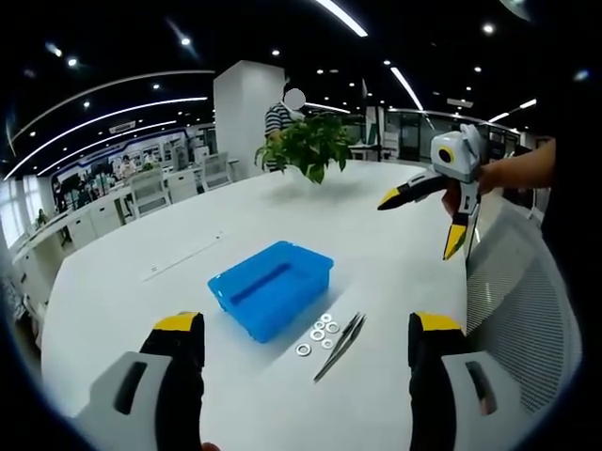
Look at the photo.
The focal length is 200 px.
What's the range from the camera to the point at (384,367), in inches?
The distance from the camera to the point at (384,367) is 7.2 in.
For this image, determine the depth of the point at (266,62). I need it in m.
The point at (266,62) has a depth from the camera of 2.620 m.
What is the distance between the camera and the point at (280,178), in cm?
The camera sees the point at (280,178) at a depth of 118.1 cm.
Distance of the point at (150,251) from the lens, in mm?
The distance from the camera to the point at (150,251) is 455 mm.
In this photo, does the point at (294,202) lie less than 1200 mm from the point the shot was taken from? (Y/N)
Y.
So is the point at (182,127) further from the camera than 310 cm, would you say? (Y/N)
Y.
